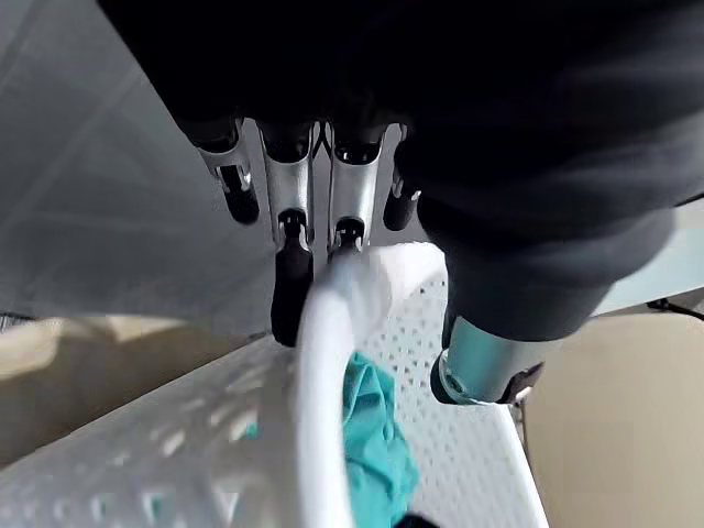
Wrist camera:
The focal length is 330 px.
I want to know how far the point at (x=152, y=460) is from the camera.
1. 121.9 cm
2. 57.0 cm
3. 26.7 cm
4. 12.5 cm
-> 4. 12.5 cm
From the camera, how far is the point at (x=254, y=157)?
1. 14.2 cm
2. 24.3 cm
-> 2. 24.3 cm
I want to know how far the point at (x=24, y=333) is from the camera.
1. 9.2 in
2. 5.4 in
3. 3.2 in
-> 2. 5.4 in
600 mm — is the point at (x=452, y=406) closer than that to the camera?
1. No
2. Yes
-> 2. Yes
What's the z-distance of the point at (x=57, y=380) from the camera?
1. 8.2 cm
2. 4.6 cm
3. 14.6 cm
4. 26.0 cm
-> 3. 14.6 cm
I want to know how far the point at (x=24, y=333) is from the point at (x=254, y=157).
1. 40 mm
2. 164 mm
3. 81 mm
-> 2. 164 mm
